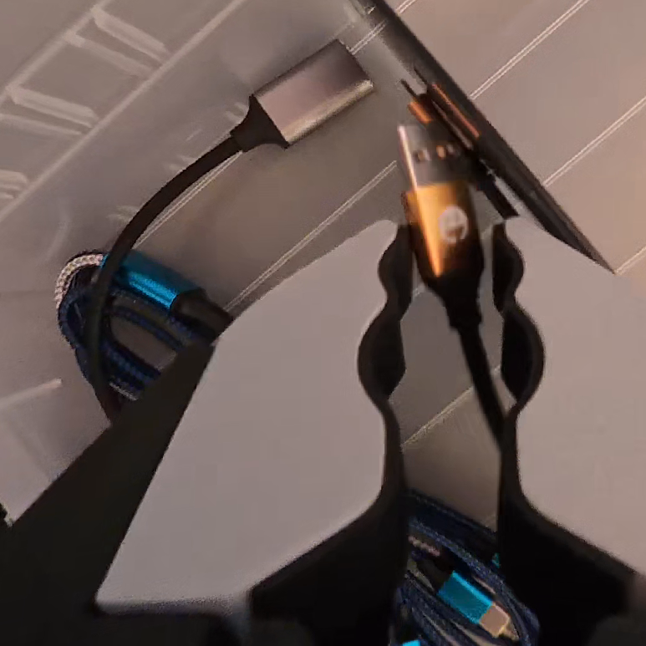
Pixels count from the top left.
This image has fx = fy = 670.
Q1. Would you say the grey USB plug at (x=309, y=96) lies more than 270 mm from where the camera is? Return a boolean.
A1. false

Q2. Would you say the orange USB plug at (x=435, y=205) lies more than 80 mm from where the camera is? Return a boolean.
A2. true

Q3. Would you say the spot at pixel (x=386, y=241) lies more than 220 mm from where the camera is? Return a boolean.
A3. false

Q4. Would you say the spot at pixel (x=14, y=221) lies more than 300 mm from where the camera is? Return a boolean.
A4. false

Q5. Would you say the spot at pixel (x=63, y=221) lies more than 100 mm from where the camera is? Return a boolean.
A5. true

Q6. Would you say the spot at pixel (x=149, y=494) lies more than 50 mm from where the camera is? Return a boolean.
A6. true

